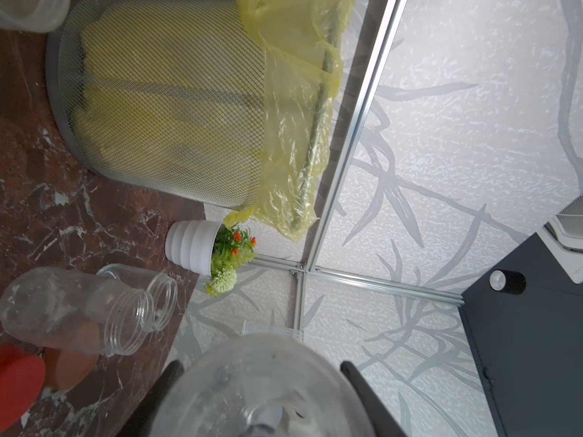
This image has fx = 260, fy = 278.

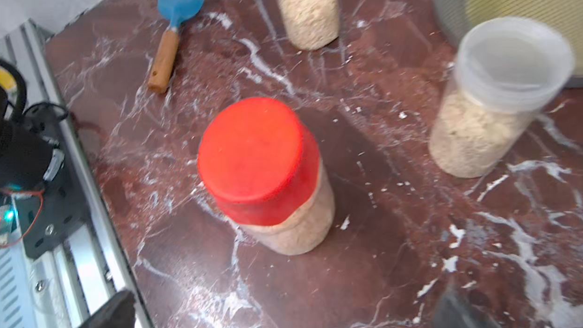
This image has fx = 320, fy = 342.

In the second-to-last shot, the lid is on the left.
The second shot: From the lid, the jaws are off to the left as seen in the photo.
